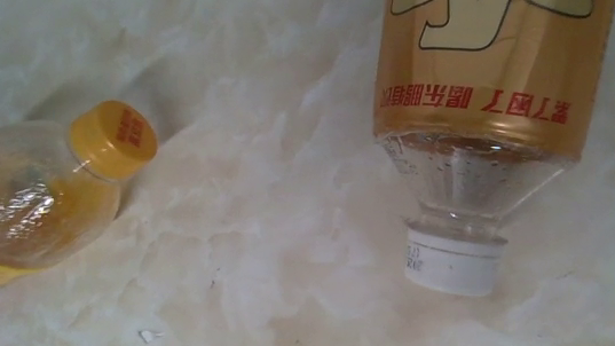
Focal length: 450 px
- Does the gold-brown cap at pixel x=112, y=139 measure wider than 74 millimetres across?
- no
- Does the gold-brown cap at pixel x=112, y=139 or the orange juice bottle at pixel x=495, y=36 sit farther from the camera?
- the gold-brown cap
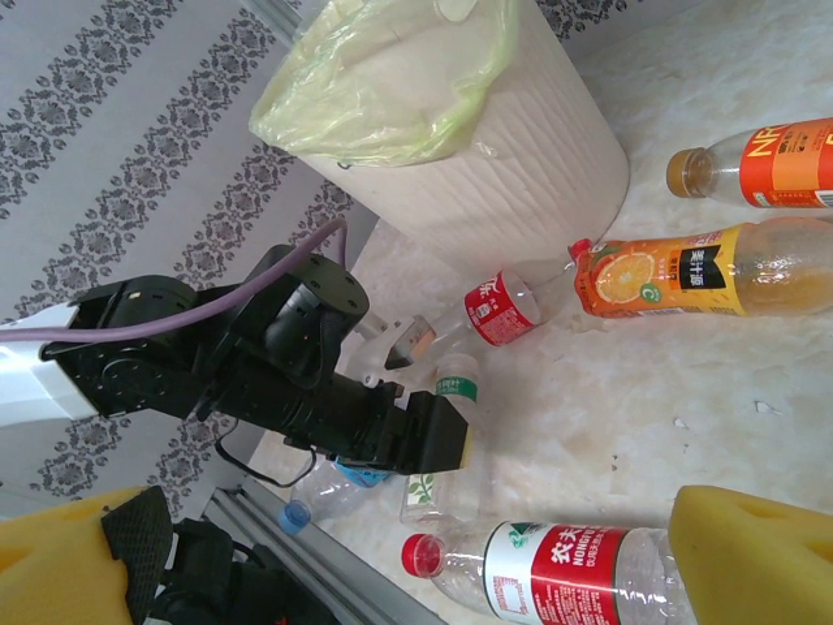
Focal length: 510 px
- Does the orange-label bottle at pixel x=657, y=276 measure wider than 100 millimetres across?
- no
- Does the orange-juice bottle at pixel x=773, y=166 or the gold-brown cap at pixel x=678, y=166 sit farther from the camera?
- the gold-brown cap
